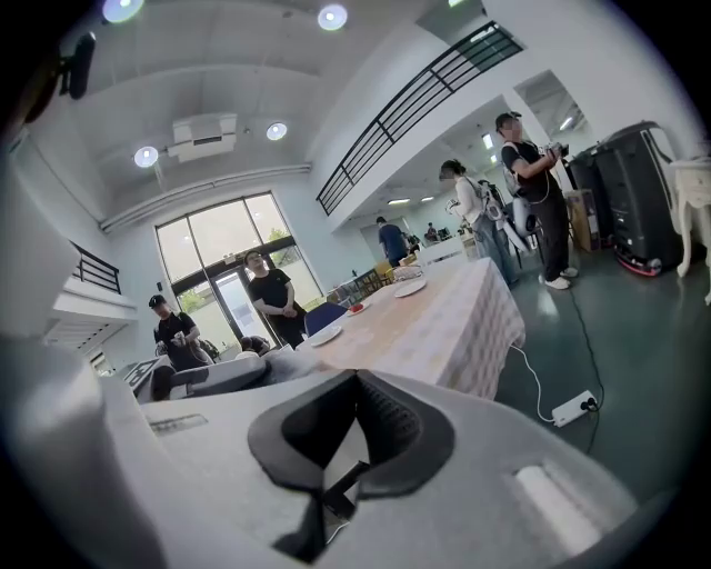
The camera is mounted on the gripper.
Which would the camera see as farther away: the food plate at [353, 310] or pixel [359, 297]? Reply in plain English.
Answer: Probably pixel [359, 297].
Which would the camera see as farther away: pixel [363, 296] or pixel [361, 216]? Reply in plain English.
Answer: Probably pixel [361, 216].
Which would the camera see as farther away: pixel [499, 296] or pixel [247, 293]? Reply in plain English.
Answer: Probably pixel [247, 293].
